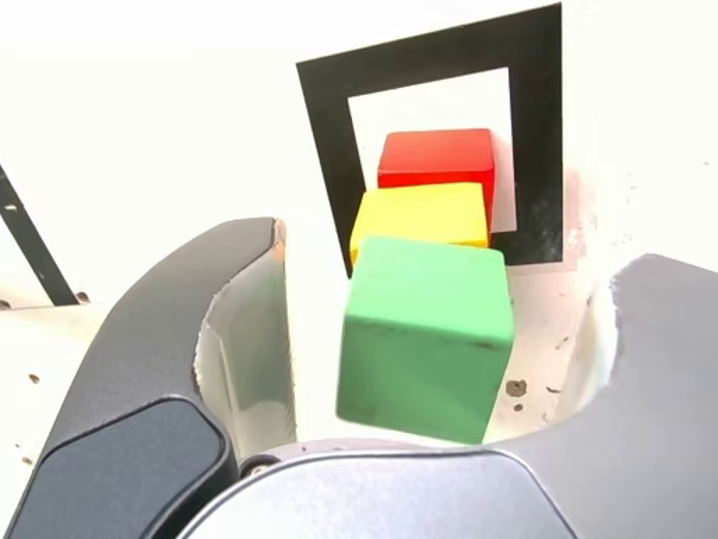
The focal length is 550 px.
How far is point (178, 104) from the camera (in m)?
0.243
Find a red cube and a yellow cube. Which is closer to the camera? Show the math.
Red cube: pixel (447, 155), depth ≈ 19.9 cm
Yellow cube: pixel (444, 214), depth ≈ 17.4 cm
Depths: 17.4 < 19.9
Closer to the camera: yellow cube
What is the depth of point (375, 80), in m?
0.216
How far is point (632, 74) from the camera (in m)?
0.192
